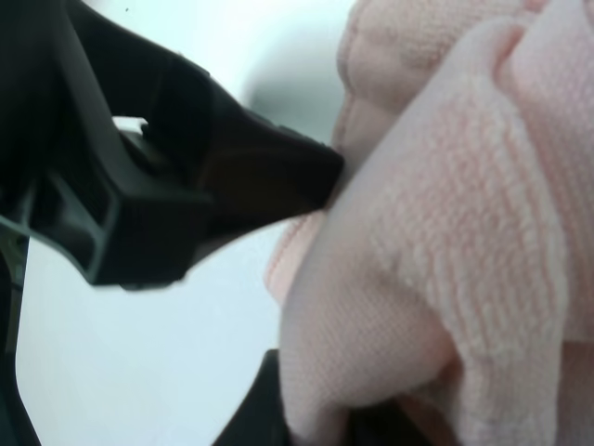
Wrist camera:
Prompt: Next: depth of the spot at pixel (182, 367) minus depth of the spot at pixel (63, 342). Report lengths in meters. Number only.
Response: -0.109

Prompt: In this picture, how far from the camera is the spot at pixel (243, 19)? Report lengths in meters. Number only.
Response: 0.213

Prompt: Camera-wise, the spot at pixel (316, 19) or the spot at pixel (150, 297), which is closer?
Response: spot at pixel (316, 19)

